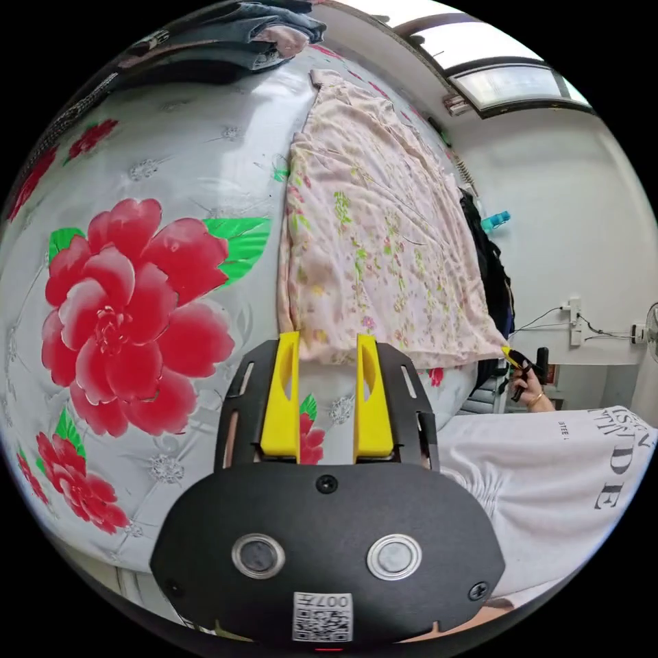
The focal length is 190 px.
Question: camera distance: the spot at pixel 328,381 less than the spot at pixel 232,217?
Answer: No

Question: How much farther away does the spot at pixel 200,223 sit than the spot at pixel 290,431? Report lengths in inches. Tell me briefly.
Answer: 2.2in farther.

Question: How far does the camera sit from the spot at pixel 321,254? Report lengths in inches. Tell me briefly.
Answer: About 6.9in from the camera.

Question: i need the depth for the spot at pixel 185,214
Report lengths in inches. Tell me briefly.
Answer: Approximately 4.5in.

Question: How far is the spot at pixel 422,371 from where the picture was taken? Report lengths in inches. Tell me briefly.
Answer: It's roughly 12.3in from the lens.

